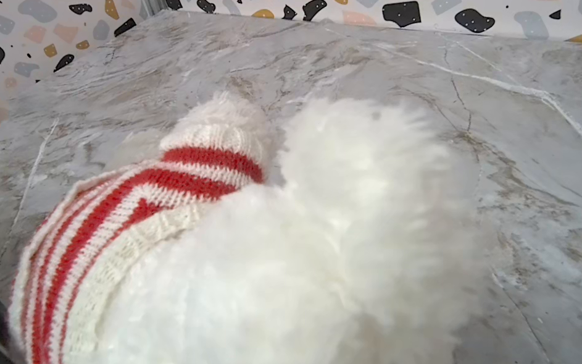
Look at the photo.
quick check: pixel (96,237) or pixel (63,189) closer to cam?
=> Pixel (96,237) is in front.
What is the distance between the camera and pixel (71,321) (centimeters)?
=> It's roughly 12.5 cm from the lens.
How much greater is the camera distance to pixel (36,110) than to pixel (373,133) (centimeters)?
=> Pixel (36,110) is 50.0 cm farther back.
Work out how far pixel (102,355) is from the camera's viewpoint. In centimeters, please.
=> Close to 11.7 cm.
